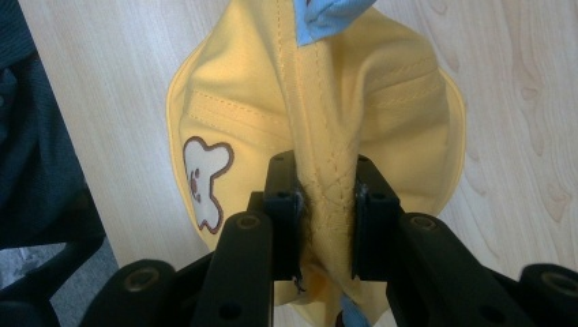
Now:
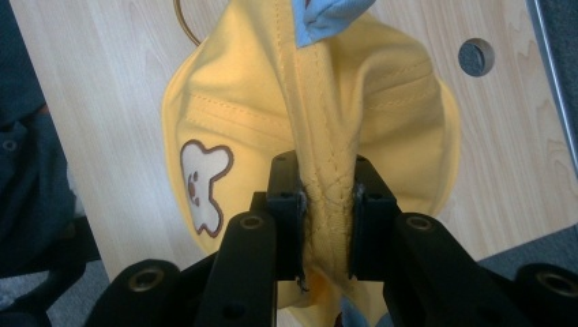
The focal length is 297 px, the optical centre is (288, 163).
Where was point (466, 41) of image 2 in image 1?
out of view
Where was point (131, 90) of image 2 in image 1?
[142, 28]
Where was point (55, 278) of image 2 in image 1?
[71, 250]
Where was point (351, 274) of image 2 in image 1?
on the gripper
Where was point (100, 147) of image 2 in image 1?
[104, 104]
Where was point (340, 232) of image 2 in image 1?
moved
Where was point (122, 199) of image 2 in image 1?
[132, 172]
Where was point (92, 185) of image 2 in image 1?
[95, 153]
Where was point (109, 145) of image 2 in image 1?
[116, 101]
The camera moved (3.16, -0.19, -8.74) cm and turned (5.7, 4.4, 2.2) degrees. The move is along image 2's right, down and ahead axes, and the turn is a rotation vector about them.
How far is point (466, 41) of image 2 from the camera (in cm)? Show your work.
Same point in image 1: out of view, so can't triangulate
Depth ≈ 37.8 cm
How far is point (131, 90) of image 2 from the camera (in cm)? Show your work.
Same point in image 1: (142, 28)
Lens distortion: small
Without the rotation = (142, 28) rotated by (-5.7, -4.4, -2.2) degrees = (114, 63)
Parallax in y = 63 - 90 = -27 px
Pixels from centre = 63 - 163 = -100 px
Depth = (focal length · move down - pixels from centre · move ahead) / parallax = (297 · (-0.19) - (-100) · (-8.74)) / (-27) = (-56.43 - 874) / (-27) = -930.43 / (-27) = 34.5 cm
